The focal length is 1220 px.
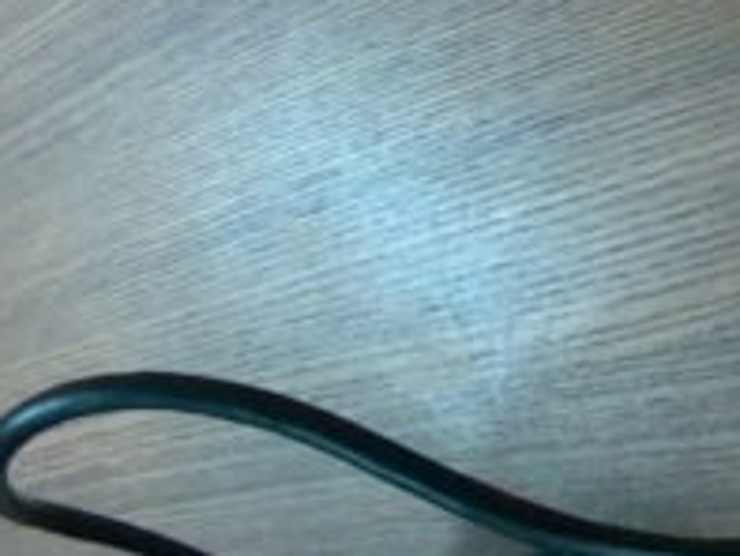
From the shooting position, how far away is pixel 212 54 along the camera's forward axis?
33.7cm

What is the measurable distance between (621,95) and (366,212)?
7.6 centimetres

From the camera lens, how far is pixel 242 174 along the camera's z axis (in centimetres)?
33.3

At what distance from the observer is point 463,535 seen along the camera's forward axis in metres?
0.30

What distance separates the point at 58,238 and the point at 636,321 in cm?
20.0

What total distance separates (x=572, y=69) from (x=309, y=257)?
0.297ft

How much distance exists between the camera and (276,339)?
1.087ft

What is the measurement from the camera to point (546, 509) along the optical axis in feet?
0.89

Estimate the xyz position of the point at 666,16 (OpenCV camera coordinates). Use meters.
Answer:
(0.063, -0.055, 0.251)

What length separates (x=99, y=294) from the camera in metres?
0.38

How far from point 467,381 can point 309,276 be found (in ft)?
0.18

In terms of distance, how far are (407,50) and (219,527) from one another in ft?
0.48

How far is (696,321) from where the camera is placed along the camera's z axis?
0.829 ft

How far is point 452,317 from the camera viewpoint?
0.29 m

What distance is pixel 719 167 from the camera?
24.7 cm

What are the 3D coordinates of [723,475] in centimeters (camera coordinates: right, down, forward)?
(7.5, 4.1, 25.2)

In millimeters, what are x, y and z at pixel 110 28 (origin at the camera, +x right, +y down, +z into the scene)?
(-75, -73, 363)
